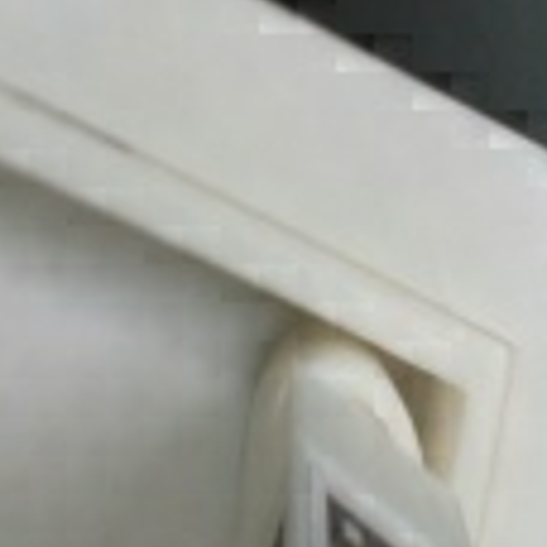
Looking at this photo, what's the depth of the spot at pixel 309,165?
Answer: ~0.128 m.
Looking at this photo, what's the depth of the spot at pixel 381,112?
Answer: ~0.128 m.
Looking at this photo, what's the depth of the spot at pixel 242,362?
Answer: ~0.156 m.
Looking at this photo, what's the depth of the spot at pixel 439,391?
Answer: ~0.134 m.
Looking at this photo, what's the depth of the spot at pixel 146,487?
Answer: ~0.157 m.
